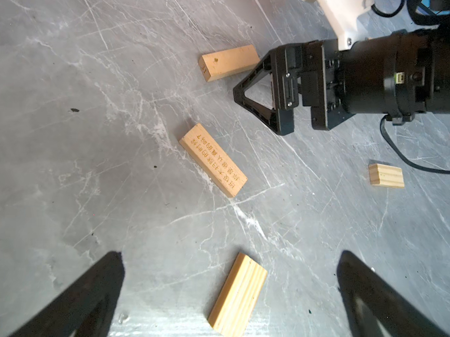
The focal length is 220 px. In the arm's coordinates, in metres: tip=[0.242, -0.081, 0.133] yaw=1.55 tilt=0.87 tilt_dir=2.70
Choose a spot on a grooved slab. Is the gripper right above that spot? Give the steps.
Grooved slab: at (238, 296)
Spot straight below the gripper: (168, 237)
Offset right in the image ≈ 0.062 m
Offset up in the image ≈ -0.048 m
Image right, in the arm's axes = (cos(yaw), sin(yaw)) = (cos(1.55), sin(1.55)) = (0.021, 1.000)
Image up, in the arm's axes = (-sin(yaw), cos(yaw)) = (-1.000, 0.021)
Move = offset right × image right + offset up × image up = 0.062 × (0.021, 1.000) + (-0.048) × (-1.000, 0.021) = (0.049, 0.061) m
Target = tip + move = (0.242, -0.081) + (0.049, 0.061) = (0.291, -0.020) m
Length of the move = √(0.049² + 0.061²) = 0.078 m
Lined up (within 0.02 m)? 0.078 ≥ 0.02, so no
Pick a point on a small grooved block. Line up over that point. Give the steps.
Small grooved block: at (385, 176)
Spot straight below the gripper: (168, 237)
Offset right in the image ≈ 0.311 m
Offset up in the image ≈ 0.064 m
Image right, in the arm's axes = (cos(yaw), sin(yaw)) = (cos(1.55), sin(1.55)) = (0.021, 1.000)
Image up, in the arm's axes = (-sin(yaw), cos(yaw)) = (-1.000, 0.021)
Move = offset right × image right + offset up × image up = 0.311 × (0.021, 1.000) + 0.064 × (-1.000, 0.021) = (-0.057, 0.312) m
Target = tip + move = (0.242, -0.081) + (-0.057, 0.312) = (0.185, 0.231) m
Length of the move = √((-0.057)² + 0.312²) = 0.317 m
Lined up to begin with (within 0.02 m)? 0.317 ≥ 0.02, so no
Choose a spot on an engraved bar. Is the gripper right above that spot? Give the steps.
Engraved bar: at (213, 161)
Spot straight below the gripper: (168, 237)
Offset right in the image ≈ 0.036 m
Offset up in the image ≈ 0.065 m
Image right, in the arm's axes = (cos(yaw), sin(yaw)) = (cos(1.55), sin(1.55)) = (0.021, 1.000)
Image up, in the arm's axes = (-sin(yaw), cos(yaw)) = (-1.000, 0.021)
Move = offset right × image right + offset up × image up = 0.036 × (0.021, 1.000) + 0.065 × (-1.000, 0.021) = (-0.064, 0.037) m
Target = tip + move = (0.242, -0.081) + (-0.064, 0.037) = (0.178, -0.044) m
Length of the move = √((-0.064)² + 0.037²) = 0.074 m
Lined up (within 0.02 m)? 0.074 ≥ 0.02, so no
